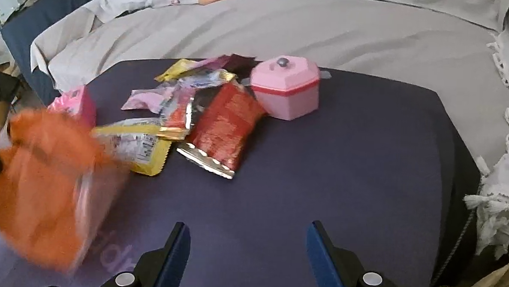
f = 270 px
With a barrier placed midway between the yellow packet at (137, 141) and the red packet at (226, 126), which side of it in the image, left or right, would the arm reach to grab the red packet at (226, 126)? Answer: right
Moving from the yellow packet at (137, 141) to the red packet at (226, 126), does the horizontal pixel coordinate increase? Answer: yes
